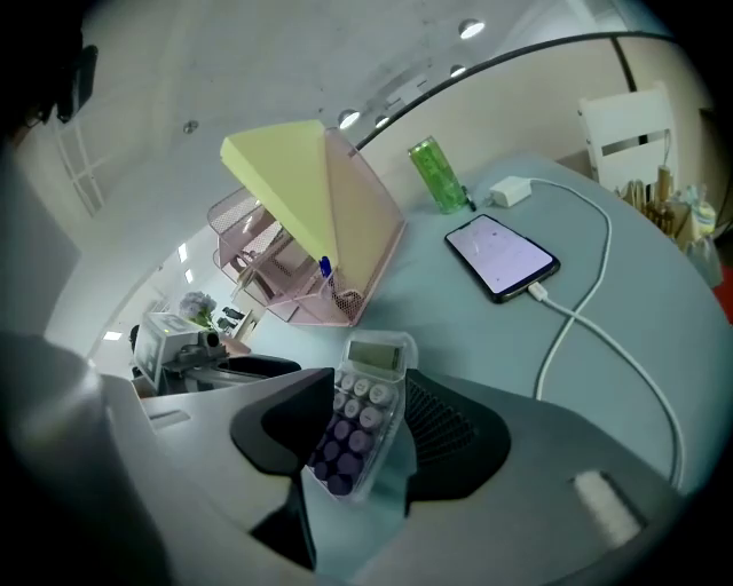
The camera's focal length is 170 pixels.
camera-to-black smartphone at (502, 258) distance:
157 millimetres
